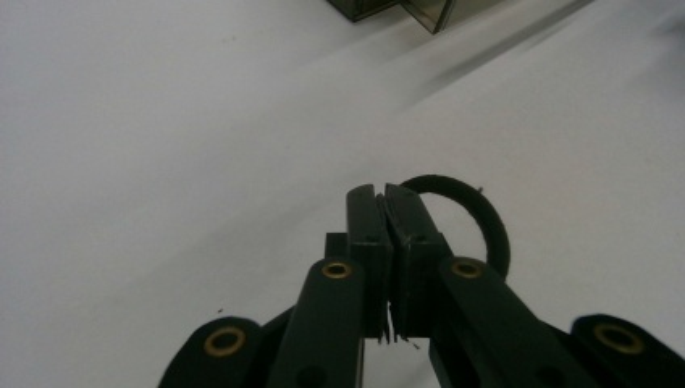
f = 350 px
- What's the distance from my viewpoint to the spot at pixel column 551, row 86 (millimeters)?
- Maybe 230 mm.
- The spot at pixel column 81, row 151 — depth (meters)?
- Estimated at 0.176 m.
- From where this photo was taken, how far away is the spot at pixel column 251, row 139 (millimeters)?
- 188 mm.
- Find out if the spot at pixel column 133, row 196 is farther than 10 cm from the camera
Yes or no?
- yes
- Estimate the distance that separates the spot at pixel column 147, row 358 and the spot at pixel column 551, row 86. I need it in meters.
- ~0.270 m
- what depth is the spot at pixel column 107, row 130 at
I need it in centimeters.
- 18.3 cm or so.
